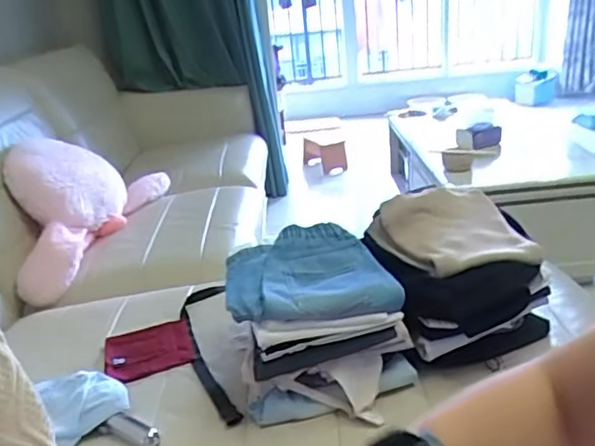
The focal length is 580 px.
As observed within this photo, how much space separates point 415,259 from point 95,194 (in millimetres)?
1083

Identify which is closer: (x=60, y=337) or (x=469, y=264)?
(x=469, y=264)

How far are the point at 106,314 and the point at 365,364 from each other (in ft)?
2.323

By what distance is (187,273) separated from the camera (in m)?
1.611

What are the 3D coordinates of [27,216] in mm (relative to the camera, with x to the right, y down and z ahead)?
(-750, -19, 1615)

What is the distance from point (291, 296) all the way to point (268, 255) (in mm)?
130

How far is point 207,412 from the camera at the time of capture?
100.1 cm

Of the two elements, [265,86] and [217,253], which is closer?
[217,253]

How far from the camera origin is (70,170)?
5.491 feet

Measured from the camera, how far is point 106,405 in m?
1.009

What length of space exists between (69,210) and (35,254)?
0.183m

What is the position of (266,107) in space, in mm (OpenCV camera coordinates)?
(-146, -545, 2740)

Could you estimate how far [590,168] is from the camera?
2503mm

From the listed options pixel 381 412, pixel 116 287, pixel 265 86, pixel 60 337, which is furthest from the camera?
pixel 265 86

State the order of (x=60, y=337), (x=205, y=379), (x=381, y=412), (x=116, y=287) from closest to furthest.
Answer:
(x=381, y=412) < (x=205, y=379) < (x=60, y=337) < (x=116, y=287)

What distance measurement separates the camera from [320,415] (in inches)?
37.86

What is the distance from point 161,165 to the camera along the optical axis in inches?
101.75

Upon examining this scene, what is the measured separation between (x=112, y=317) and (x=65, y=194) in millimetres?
487

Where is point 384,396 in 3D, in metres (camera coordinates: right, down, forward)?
(0.146, 0.291, 0.976)

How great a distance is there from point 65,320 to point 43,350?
0.132 meters

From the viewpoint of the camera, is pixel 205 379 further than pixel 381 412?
Yes

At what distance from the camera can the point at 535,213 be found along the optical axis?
5.587 ft

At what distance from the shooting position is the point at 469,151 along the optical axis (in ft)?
6.123
